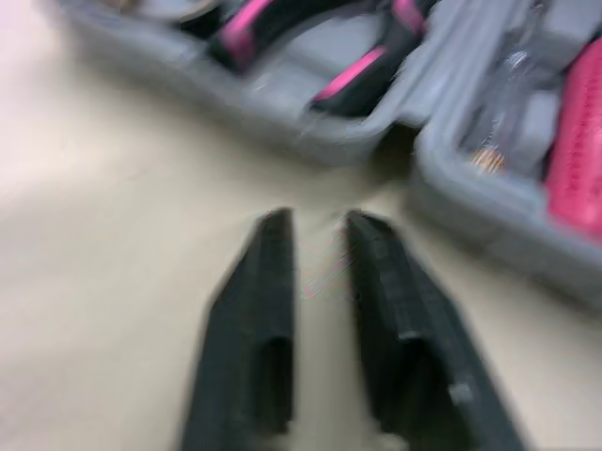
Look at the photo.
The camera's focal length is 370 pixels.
[request] If I'm looking through this camera, how far away is pixel <135, 196>? Give it in inches.
[reply] approximately 4.4 inches
[request] I want to know how far pixel <306, 136> is from the camera. Give it in inches.
[reply] approximately 4.2 inches
[request] What's the distance to pixel <438, 41> from the camera position? Give it in inches.
[reply] approximately 4.5 inches
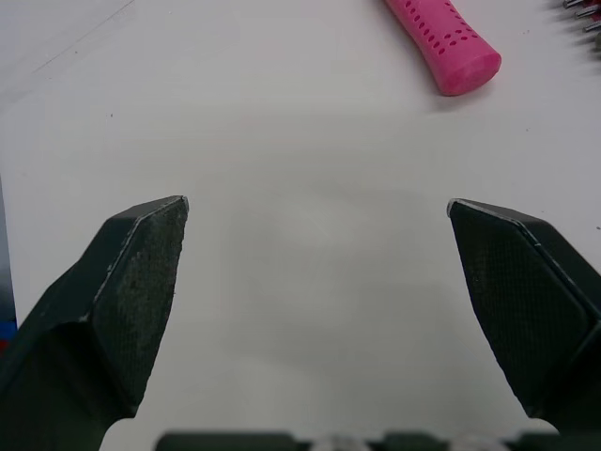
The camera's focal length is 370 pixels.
[request] If I'm looking through this camera, how far away is pixel <484, 249>? Give it in inches.
[reply] approximately 3.2 inches
[request] I want to know how far pixel <459, 16> is from the camera. Give it in inches.
[reply] approximately 6.3 inches
[request] What's the distance to pixel <462, 116> from the camera position? Give it in inches.
[reply] approximately 5.8 inches
